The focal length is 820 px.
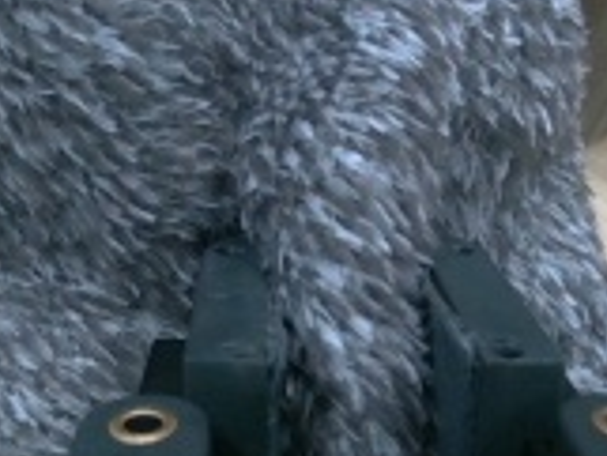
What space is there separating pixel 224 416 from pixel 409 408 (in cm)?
2.0

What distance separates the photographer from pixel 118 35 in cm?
9.3

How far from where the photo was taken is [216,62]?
9.6cm

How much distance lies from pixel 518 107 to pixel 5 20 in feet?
0.201

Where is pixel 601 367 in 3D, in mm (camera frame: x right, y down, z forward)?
(37, 18, 104)

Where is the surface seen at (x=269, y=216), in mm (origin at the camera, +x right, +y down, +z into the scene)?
(-4, -1, 90)

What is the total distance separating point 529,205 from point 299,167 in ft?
0.124

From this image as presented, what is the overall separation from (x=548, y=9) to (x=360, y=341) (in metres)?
0.049

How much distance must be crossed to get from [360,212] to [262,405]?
2.4 cm

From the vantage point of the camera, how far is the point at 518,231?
11.0 centimetres

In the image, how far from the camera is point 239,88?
0.096 metres

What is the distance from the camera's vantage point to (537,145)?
0.109 m

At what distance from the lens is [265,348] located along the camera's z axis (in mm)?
77

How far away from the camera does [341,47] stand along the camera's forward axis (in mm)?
93

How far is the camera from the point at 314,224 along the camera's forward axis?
8.8 cm

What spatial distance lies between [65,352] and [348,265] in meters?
0.034

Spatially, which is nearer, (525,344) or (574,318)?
(525,344)

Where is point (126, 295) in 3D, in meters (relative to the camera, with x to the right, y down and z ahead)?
(-0.020, 0.008, 0.093)

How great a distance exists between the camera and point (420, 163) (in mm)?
92

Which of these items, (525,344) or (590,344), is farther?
(590,344)
